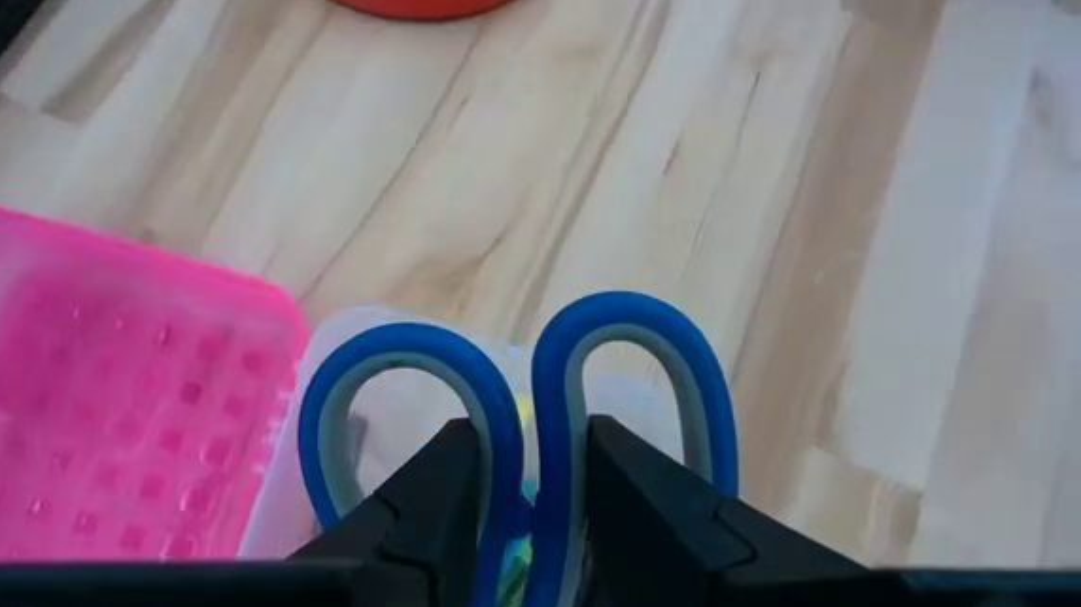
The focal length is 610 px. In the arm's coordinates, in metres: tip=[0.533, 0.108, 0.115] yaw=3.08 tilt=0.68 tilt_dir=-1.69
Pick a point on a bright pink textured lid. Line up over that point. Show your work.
Bright pink textured lid: at (50, 433)
Where the gripper would land: (536, 449)
Gap right in the picture ≈ -0.157 m
Gap up in the picture ≈ 0.021 m
Picture right, in the arm's axes = (cos(yaw), sin(yaw)) = (cos(3.08), sin(3.08)) = (-0.998, 0.062)
Picture up, in the arm's axes = (-sin(yaw), cos(yaw)) = (-0.062, -0.998)
Move = gap right × picture right + gap up × picture up = -0.157 × (-0.998, 0.062) + 0.021 × (-0.062, -0.998) = (0.155, -0.031) m
Goal = tip + move = (0.533, 0.108) + (0.155, -0.031) = (0.688, 0.077) m
Distance to move = √(0.155² + (-0.031)²) = 0.158 m
Lined up before the move (within 0.02 m)? 0.158 ≥ 0.02, so no
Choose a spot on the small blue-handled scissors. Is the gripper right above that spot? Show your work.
Small blue-handled scissors: at (501, 428)
Where the gripper would land: (536, 449)
Gap right in the picture ≈ -0.006 m
Gap up in the picture ≈ 0.003 m
Picture right, in the arm's axes = (cos(yaw), sin(yaw)) = (cos(3.08), sin(3.08)) = (-0.998, 0.062)
Picture up, in the arm's axes = (-sin(yaw), cos(yaw)) = (-0.062, -0.998)
Move = gap right × picture right + gap up × picture up = -0.006 × (-0.998, 0.062) + 0.003 × (-0.062, -0.998) = (0.006, -0.003) m
Goal = tip + move = (0.533, 0.108) + (0.006, -0.003) = (0.539, 0.105) m
Distance to move = √(0.006² + (-0.003)²) = 0.007 m
Lined up (within 0.02 m)? 0.007 < 0.02, so yes
